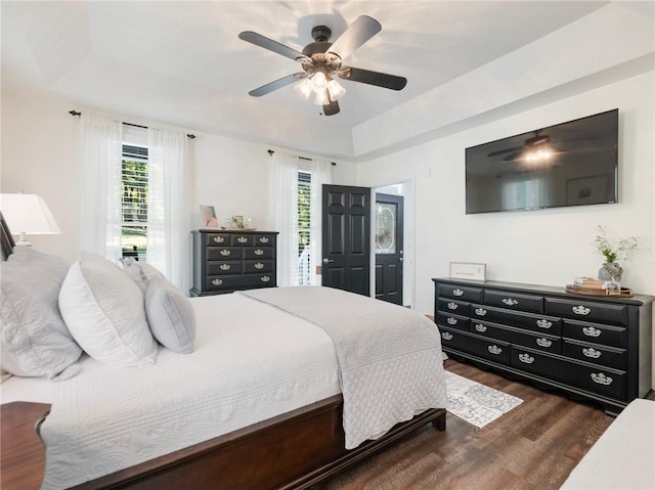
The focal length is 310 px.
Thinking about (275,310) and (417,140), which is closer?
(275,310)

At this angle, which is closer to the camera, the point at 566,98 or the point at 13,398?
the point at 13,398

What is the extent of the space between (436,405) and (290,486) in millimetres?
996

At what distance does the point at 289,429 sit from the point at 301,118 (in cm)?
392

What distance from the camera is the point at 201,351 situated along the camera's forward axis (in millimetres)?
1305

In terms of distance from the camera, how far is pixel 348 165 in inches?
210

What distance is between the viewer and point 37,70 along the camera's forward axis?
8.69 ft

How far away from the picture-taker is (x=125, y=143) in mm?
3480

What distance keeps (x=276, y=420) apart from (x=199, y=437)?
0.32 metres

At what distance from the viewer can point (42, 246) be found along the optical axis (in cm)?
307

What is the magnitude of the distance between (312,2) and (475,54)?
159cm

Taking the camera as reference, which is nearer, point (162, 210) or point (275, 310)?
point (275, 310)

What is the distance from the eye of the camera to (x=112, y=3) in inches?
88.4

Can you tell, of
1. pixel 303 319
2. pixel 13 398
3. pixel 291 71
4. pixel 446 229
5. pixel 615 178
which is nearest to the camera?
pixel 13 398

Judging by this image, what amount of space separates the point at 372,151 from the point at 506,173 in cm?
199

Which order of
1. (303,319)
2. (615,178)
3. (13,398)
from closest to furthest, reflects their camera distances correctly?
(13,398) < (303,319) < (615,178)

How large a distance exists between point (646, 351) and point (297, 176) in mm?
4136

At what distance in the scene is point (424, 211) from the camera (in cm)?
428

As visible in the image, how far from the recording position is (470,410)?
7.40 ft

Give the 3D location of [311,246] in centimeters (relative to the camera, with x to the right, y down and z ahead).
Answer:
(-25, 2, 488)

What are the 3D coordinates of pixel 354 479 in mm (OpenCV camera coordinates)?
(142, 1224, 1604)

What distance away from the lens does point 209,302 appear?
92.0 inches

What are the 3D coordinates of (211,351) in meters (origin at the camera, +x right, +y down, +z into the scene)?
(-0.50, 0.45, 1.31)
